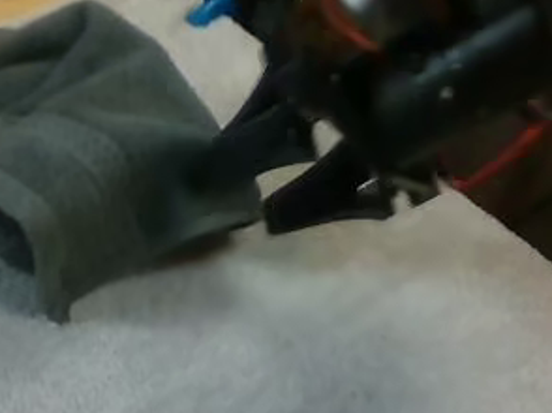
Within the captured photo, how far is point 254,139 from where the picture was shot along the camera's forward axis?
1.790 ft

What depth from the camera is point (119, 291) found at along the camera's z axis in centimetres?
59.5

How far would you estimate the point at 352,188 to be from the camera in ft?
1.76

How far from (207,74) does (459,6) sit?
36.1 centimetres

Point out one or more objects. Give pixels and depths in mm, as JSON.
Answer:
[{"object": "towel", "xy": [30, 134], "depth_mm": 567}]

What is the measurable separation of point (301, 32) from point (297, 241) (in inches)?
8.88

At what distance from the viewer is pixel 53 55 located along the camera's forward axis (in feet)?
2.17

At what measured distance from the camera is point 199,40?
2.645 ft

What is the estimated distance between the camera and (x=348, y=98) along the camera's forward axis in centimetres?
46.5

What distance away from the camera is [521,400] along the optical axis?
61.6 cm

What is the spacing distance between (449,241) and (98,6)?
9.90 inches

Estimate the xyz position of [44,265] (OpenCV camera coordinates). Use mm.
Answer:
(-110, 28, 546)

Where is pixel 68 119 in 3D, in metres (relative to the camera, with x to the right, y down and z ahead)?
(-0.104, -0.043, 0.582)

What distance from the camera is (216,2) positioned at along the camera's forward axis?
82.4cm

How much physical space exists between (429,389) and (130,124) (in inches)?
8.20

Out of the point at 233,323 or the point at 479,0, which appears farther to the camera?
the point at 233,323

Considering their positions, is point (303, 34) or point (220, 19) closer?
point (303, 34)

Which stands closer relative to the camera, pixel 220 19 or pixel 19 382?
pixel 19 382
